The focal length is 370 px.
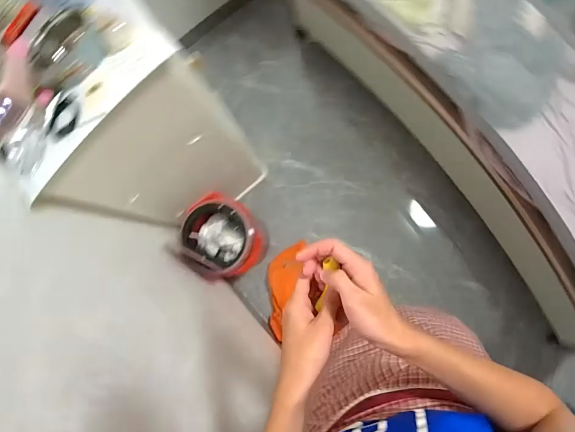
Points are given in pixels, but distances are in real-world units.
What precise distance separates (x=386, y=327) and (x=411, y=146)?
1.172 metres

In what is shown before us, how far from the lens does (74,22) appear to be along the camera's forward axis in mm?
572

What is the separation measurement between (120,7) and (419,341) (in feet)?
2.664

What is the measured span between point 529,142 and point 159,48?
90.0 cm

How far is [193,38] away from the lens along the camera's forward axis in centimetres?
158.2

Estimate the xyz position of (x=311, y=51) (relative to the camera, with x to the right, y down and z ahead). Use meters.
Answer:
(0.101, -0.754, 1.583)

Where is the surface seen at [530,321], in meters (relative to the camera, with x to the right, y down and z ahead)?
(1.015, 0.402, 1.266)

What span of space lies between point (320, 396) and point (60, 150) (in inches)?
26.44

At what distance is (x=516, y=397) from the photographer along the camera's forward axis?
30.0 cm

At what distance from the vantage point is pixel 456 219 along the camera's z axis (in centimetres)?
133.0

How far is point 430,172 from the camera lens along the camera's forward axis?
1.357m

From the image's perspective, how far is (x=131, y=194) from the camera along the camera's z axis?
925mm

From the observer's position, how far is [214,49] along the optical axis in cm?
159.6

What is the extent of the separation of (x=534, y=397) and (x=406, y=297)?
40.19 inches

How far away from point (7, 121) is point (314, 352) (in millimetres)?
755

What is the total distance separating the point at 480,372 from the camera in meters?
0.319

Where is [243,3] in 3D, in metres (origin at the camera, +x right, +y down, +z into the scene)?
(-0.211, -0.986, 1.502)

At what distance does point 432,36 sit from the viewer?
34.93 inches
